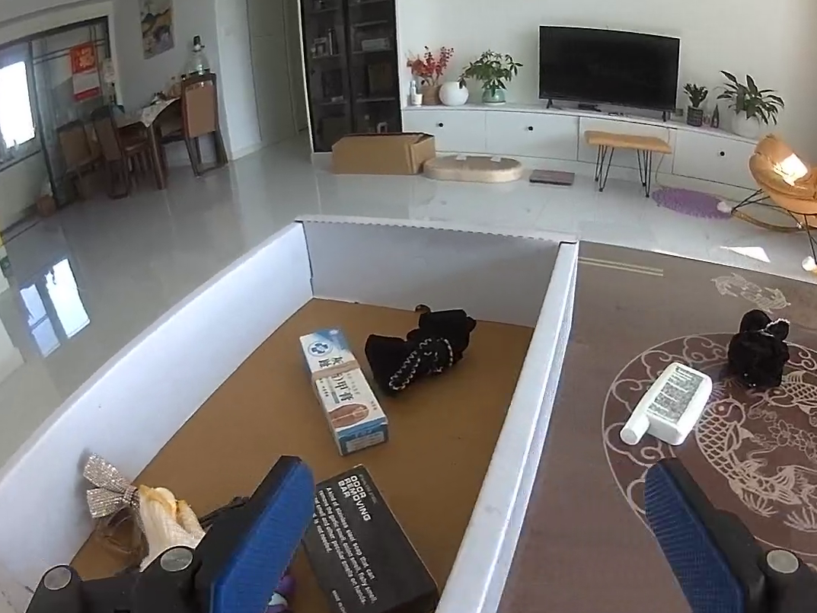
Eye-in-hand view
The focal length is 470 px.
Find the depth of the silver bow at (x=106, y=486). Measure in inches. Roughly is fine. 9 in.
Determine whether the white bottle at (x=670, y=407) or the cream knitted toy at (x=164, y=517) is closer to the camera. The cream knitted toy.
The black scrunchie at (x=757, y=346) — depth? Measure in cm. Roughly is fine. 39 cm.
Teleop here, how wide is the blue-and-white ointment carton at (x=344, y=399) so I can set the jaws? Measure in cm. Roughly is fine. 4 cm.
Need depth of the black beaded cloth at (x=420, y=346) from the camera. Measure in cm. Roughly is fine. 39 cm.
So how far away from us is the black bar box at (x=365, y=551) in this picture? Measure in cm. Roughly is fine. 24 cm.
